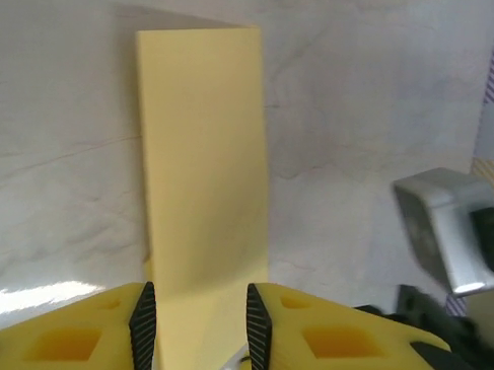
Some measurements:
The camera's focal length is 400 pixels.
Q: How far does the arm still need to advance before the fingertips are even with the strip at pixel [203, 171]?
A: The approach-axis offset between the TCP and the strip at pixel [203, 171] is 0.12 meters.
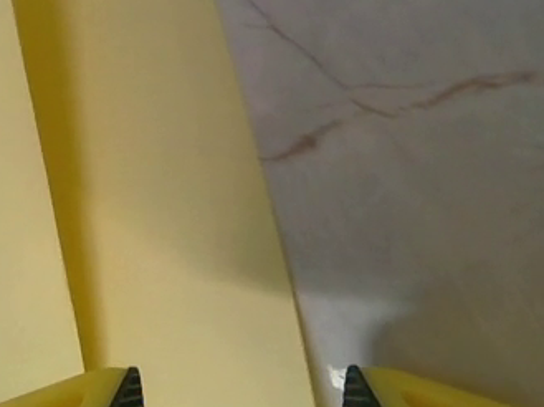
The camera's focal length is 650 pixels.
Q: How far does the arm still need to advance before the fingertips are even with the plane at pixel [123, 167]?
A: The approach-axis offset between the TCP and the plane at pixel [123, 167] is 0.03 meters.
